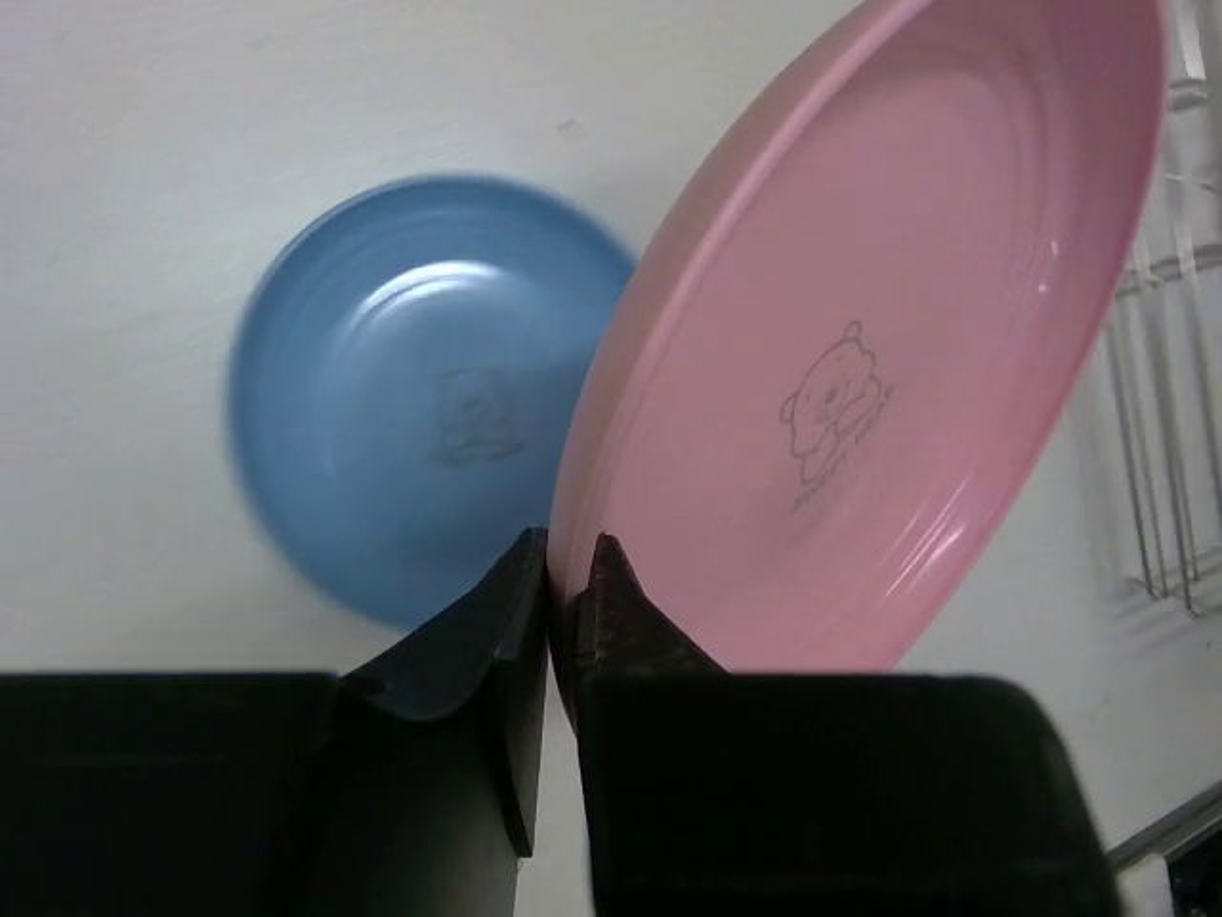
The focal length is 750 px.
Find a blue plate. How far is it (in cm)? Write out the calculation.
Pixel: (422, 333)
Endpoints: (336, 596), (477, 178)
Size in the image = √((477 − 336)² + (596 − 178)²) = 441 px
Real size ≈ 19.1 cm
Depth = focal length × real size ÷ size in the image = 750 × 19.1 ÷ 441 = 32.5 cm
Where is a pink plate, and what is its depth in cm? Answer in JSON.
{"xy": [846, 344], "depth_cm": 17.9}
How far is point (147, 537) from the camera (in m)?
0.30
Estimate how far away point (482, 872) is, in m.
0.07
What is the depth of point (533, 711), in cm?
10.6
